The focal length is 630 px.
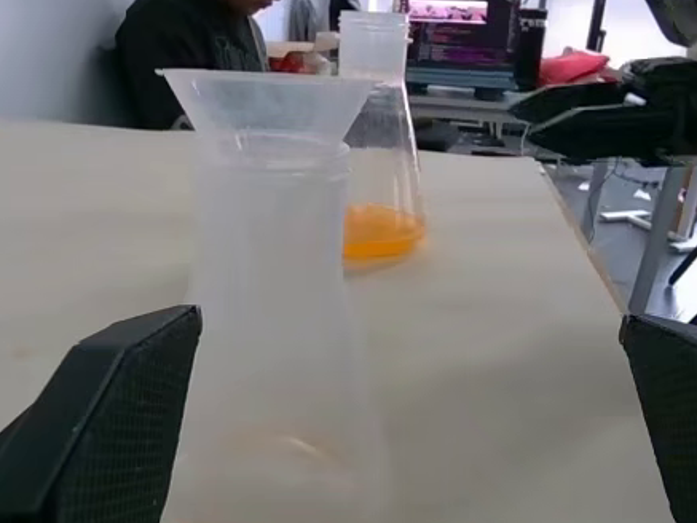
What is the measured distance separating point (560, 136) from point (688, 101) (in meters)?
0.071

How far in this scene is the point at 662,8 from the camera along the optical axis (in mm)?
336

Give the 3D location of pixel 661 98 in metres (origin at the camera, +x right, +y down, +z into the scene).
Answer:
(0.176, -0.092, 0.351)

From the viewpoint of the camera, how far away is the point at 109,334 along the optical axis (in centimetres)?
8.3

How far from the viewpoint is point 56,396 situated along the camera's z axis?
68 millimetres

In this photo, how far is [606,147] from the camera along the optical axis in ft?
1.173

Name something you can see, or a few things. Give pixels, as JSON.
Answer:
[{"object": "funnel", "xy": [270, 102]}, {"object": "table", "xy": [525, 432]}, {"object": "person", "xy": [211, 11]}]

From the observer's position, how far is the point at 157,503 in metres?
0.081

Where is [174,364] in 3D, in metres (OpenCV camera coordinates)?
(-0.025, 0.015, 0.090)

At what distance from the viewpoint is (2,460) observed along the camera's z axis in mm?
61

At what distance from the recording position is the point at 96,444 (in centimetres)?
6.4

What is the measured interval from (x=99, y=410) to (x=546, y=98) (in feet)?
1.284

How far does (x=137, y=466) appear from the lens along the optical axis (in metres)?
0.074
